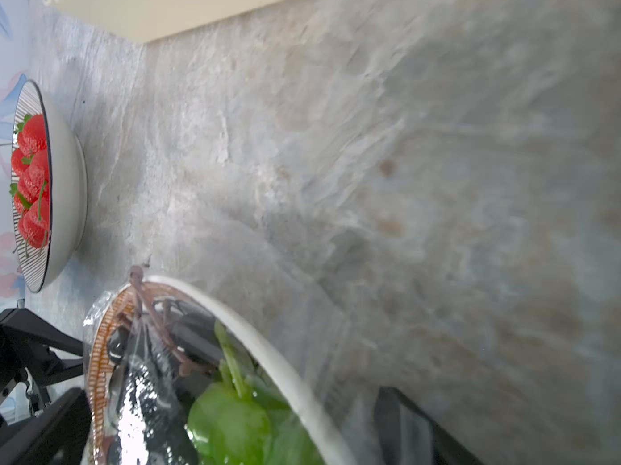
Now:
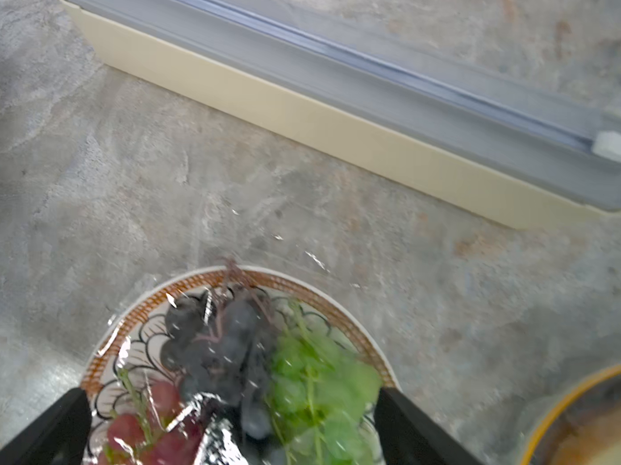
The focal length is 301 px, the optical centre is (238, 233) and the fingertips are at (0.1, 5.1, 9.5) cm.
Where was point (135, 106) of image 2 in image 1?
[170, 77]
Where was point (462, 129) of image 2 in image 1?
out of view
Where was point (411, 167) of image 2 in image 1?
out of view
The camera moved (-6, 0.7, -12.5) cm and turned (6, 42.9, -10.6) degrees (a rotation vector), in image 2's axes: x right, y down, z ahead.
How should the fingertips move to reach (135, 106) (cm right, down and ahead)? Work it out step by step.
In image 1: (170, 77)
Lens distortion: small
Corrected for the turn = (170, 77) rotated by (-6, -42.9, 10.6) degrees = (-117, -6)
Shift in x = -117 - 135 = -252 px
Pixels from centre = -117 - 238 = -355 px
Depth = (focal length * move right - pixels from centre * move ahead) / shift = (301 * (-6) - (-355) * (-12.5)) / (-252) = (-1806 - 4437.5) / (-252) = -6243.5 / (-252) = 24.8 cm
Right of the camera: about -8.5 cm
Down from the camera: about -9.8 cm
Offset = (right, down, depth) - fingertips = (-8.5, -9.8, 24.8) - (0.1, 5.1, 9.5) = (-8.6, -14.9, 15.3) cm
Between the fingers? no
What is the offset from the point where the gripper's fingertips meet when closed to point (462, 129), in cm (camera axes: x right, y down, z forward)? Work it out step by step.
In image 1: out of view, so can't triangulate
Depth by eye: about 16.9 cm
Right of the camera: about 12.7 cm
Down from the camera: about -5.5 cm
Offset = (right, down, depth) - fingertips = (12.7, -5.5, 16.9) - (0.1, 5.1, 9.5) = (12.6, -10.6, 7.4) cm
Between the fingers? no
